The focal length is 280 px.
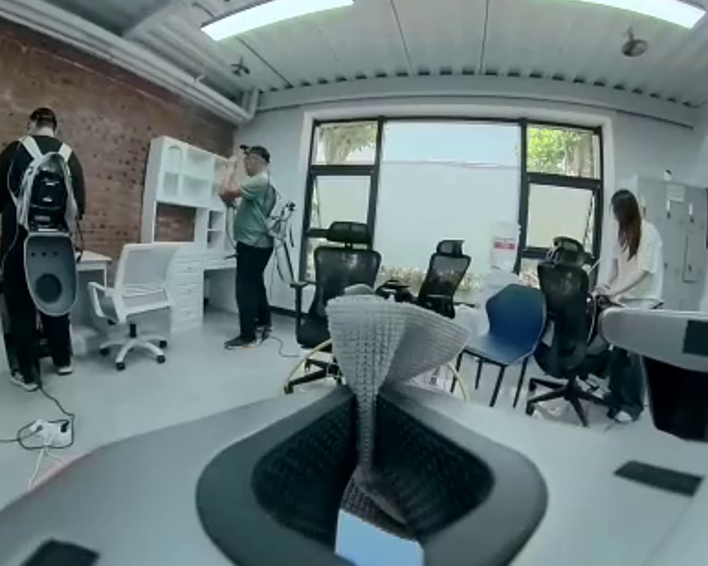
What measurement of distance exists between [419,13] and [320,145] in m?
2.043

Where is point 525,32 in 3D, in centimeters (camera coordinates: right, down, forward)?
(139.8, -199.3, 147.2)

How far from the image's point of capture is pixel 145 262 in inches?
65.56

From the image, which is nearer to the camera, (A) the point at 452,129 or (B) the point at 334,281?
(B) the point at 334,281

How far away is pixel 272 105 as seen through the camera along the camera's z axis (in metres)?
3.045

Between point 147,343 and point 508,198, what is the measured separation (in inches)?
142.98

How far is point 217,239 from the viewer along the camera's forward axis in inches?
123.85

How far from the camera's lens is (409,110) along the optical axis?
2736 millimetres

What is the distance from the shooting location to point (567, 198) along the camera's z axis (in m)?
2.466

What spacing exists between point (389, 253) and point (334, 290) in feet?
4.376

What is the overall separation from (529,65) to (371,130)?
1.904m

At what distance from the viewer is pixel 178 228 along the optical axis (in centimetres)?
284.0

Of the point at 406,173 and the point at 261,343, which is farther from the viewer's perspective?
the point at 406,173

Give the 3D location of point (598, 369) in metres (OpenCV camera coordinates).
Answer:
(1.458, 0.563, 1.328)

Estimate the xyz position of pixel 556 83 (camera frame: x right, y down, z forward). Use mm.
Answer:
(2075, -1977, 1984)

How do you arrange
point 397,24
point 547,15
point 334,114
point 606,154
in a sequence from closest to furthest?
1. point 547,15
2. point 397,24
3. point 606,154
4. point 334,114

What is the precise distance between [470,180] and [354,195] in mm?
1376

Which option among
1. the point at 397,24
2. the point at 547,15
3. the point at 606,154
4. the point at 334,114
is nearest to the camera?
the point at 547,15

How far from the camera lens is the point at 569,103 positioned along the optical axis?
2037 mm

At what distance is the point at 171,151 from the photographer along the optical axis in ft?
7.701

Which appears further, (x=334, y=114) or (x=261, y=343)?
(x=334, y=114)

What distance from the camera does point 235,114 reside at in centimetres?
291.5

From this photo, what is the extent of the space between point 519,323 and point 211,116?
3953mm
